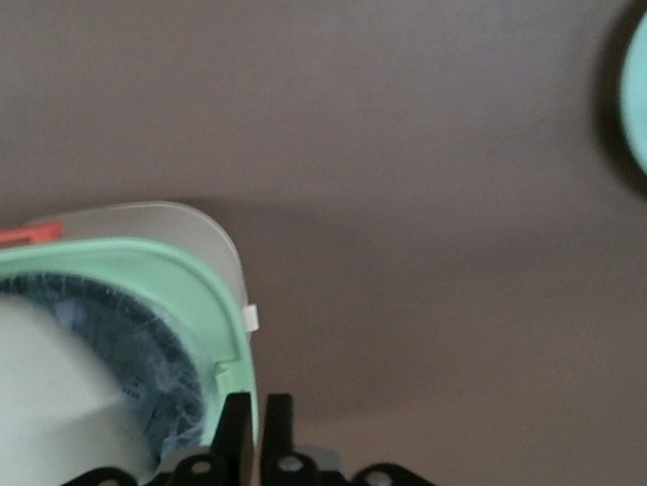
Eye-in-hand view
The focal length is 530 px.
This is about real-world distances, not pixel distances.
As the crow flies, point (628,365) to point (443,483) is 20 cm.
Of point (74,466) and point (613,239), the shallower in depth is point (74,466).
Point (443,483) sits 49 cm from the camera.
